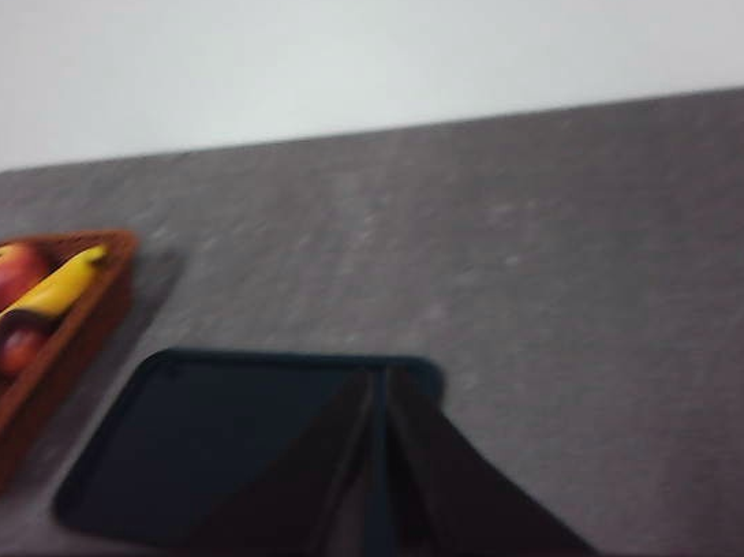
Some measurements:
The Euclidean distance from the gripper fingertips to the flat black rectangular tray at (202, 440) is 0.381 m.
